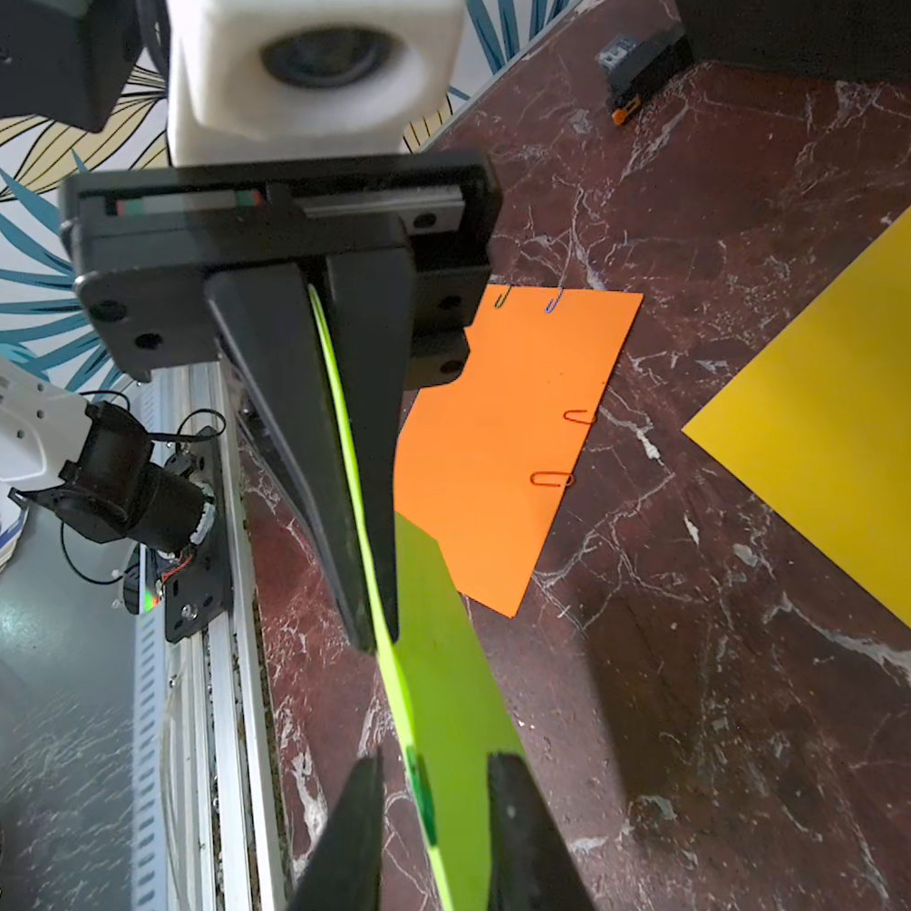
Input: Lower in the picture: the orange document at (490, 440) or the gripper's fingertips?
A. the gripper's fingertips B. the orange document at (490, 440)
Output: A.
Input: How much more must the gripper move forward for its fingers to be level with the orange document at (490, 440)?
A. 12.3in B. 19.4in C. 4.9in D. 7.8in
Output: A.
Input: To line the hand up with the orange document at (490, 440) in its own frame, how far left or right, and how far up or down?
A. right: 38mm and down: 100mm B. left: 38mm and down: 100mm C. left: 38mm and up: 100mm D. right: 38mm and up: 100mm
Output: A.
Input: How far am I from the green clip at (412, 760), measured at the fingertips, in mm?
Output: 15mm
